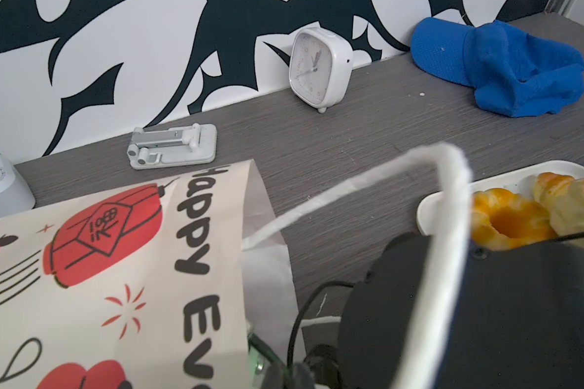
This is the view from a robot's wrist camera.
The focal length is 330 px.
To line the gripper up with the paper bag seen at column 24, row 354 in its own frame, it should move 0.106 m left and 0.028 m down.
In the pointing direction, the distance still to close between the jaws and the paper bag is 0.034 m.
